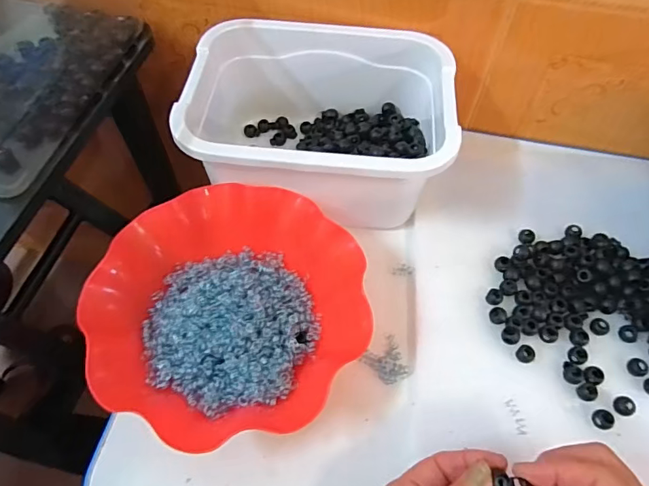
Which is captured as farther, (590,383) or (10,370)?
(10,370)

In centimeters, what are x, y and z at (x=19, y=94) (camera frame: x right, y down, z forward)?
(-28.8, -14.0, 44.0)

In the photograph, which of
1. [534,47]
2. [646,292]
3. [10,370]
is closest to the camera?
[646,292]

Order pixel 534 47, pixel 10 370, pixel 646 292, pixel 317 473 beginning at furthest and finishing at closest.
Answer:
pixel 10 370
pixel 534 47
pixel 646 292
pixel 317 473

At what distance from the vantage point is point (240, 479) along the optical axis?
36.5 cm

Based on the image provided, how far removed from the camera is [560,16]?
1.451 feet

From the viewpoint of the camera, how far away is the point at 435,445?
1.232ft

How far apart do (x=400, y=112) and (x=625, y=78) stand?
230 mm

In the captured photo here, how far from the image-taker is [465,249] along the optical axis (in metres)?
0.470

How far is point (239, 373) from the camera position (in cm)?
37.4

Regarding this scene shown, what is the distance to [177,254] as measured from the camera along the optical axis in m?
0.448

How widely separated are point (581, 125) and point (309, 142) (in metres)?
0.315

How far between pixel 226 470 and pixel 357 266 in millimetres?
196

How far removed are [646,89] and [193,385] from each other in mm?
532

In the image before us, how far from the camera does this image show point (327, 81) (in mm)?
534

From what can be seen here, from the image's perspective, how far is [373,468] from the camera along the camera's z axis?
14.68 inches

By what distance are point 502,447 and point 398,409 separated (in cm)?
8.5

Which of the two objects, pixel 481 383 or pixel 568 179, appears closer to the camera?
pixel 481 383

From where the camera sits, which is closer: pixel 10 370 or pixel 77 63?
pixel 77 63

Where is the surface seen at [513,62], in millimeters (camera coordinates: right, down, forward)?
(199, -190, 490)

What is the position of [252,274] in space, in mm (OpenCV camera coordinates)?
(-66, 29, 432)

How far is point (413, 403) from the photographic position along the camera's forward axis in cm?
39.4

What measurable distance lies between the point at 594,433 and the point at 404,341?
166 millimetres
